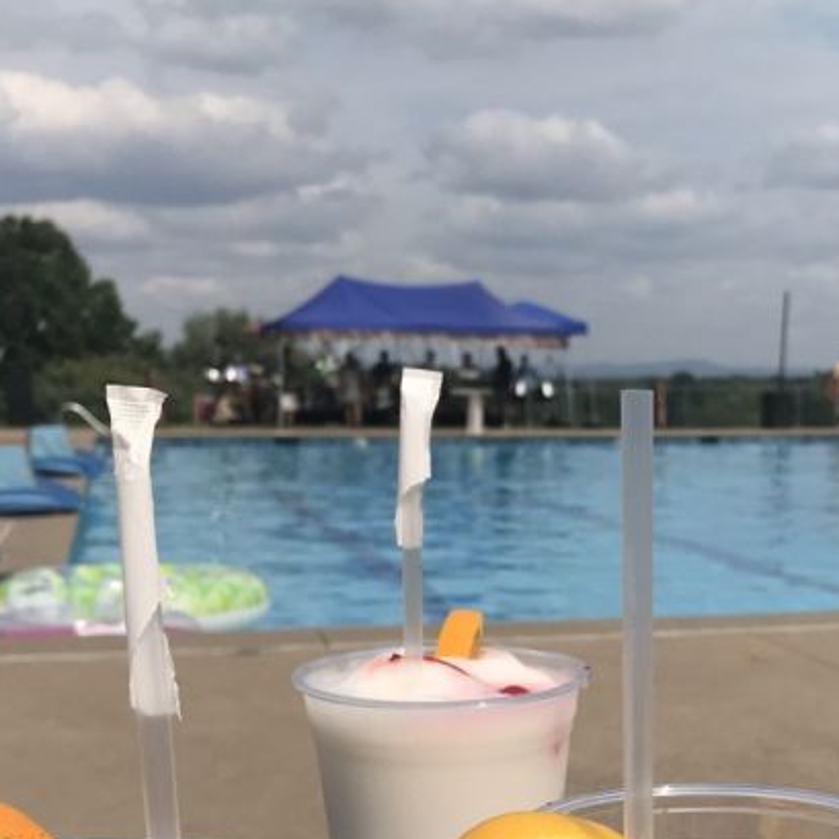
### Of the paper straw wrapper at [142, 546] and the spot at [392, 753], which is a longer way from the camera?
The spot at [392, 753] is further away.

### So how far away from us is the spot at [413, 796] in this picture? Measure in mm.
It's 683 mm away.

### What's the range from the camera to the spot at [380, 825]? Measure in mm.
I'd say 693 mm.

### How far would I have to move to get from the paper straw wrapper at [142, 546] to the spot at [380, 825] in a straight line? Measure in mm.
I'd say 267 mm.

